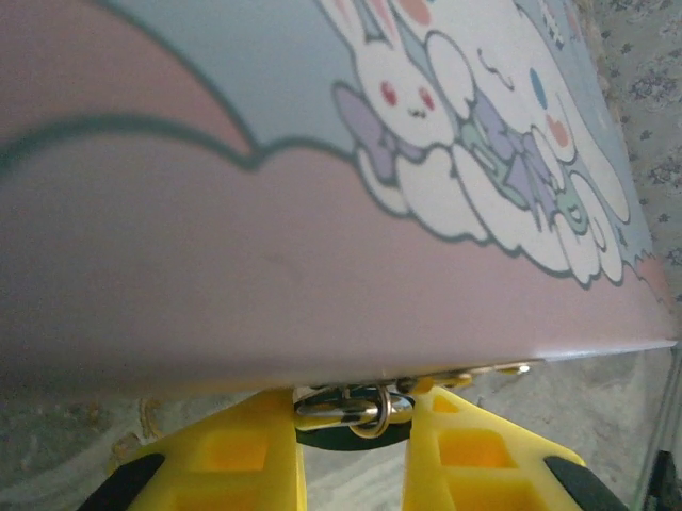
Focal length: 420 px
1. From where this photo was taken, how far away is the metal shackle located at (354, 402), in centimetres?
7.6 cm
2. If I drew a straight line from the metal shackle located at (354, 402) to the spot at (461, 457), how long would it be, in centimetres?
2.0 cm
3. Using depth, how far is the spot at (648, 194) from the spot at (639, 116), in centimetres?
9.6 cm
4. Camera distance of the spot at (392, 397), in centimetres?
8.1 cm
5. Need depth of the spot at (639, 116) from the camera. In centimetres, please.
50.5 cm
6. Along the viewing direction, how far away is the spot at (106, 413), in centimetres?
9.7 cm
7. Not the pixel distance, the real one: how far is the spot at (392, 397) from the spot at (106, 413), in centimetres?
6.8 cm
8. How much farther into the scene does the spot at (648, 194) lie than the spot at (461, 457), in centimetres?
44.7 cm
